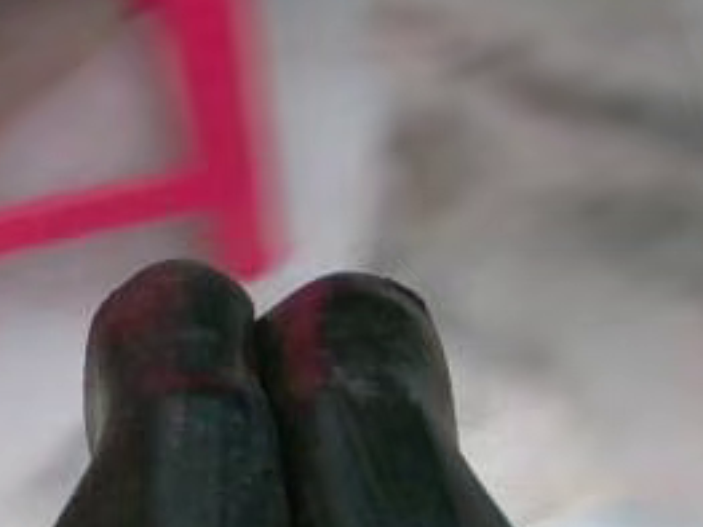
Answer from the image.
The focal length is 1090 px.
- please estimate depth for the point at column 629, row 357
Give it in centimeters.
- The point at column 629, row 357 sits about 89.8 centimeters away.
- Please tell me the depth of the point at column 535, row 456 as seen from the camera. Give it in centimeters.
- I'd say 84.2 centimeters.
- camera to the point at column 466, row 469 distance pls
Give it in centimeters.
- Estimated at 7.3 centimeters.
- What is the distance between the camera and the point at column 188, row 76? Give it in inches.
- Looks like 29.0 inches.
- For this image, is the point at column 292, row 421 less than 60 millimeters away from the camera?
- Nope.
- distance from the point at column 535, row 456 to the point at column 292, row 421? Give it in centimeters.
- Looks like 78.8 centimeters.
